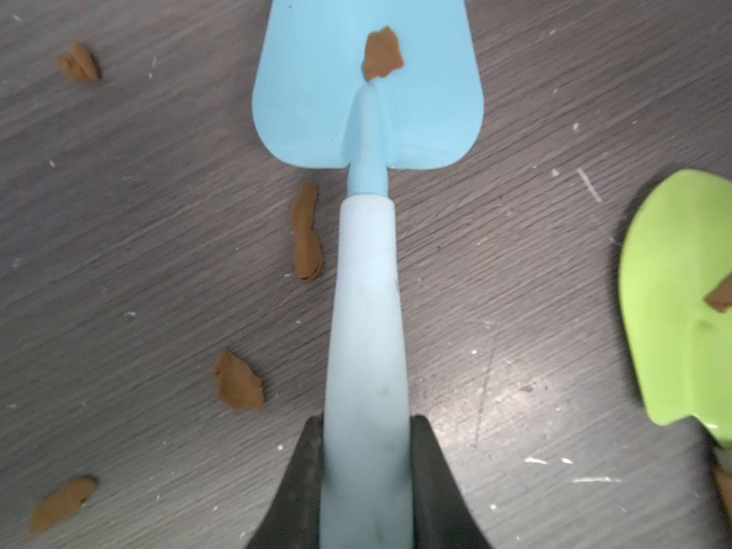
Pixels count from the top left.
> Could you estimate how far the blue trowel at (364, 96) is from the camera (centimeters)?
Its depth is about 11 cm.
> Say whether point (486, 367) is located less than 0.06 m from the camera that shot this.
no
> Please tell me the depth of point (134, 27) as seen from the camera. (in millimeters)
Estimated at 126 mm.
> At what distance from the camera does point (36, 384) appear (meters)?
0.13 m, roughly.
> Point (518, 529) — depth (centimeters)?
Close to 13 cm.
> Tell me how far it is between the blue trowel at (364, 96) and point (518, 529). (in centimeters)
Around 17 cm, point to point.
